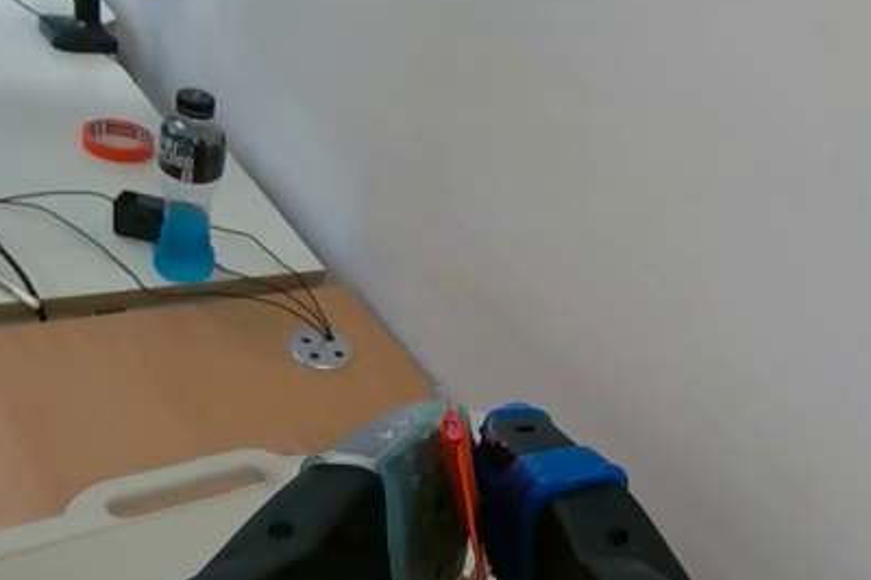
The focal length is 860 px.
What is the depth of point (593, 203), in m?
0.782
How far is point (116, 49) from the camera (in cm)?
142.3
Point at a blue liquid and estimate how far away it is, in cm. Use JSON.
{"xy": [183, 256], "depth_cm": 101.5}
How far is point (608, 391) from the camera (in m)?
0.826
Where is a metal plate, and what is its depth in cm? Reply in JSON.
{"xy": [323, 354], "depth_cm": 101.8}
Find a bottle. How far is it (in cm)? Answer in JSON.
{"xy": [192, 138], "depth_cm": 90.9}
